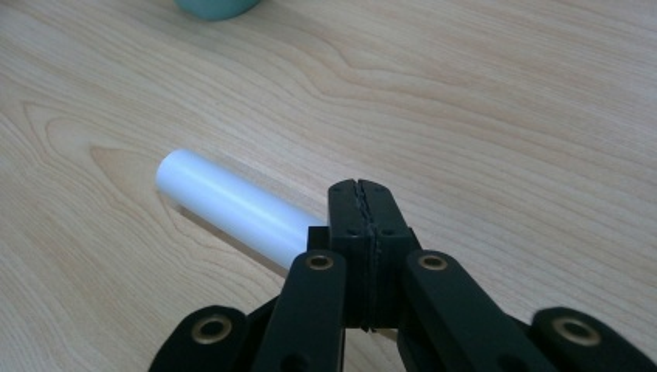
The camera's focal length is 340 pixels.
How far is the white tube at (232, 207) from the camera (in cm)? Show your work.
Physical size ≈ 2.4 cm
Opposite edges: (221, 230), (246, 182)
Size in pixels = √((246 − 221)² + (230 − 182)²) = 54 px
Distance = focal length × physical size / size in pixels = 340 × 2.4 / 54 = 15.1 cm
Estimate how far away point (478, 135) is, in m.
0.169
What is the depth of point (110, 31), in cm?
24.0
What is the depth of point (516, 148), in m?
0.164
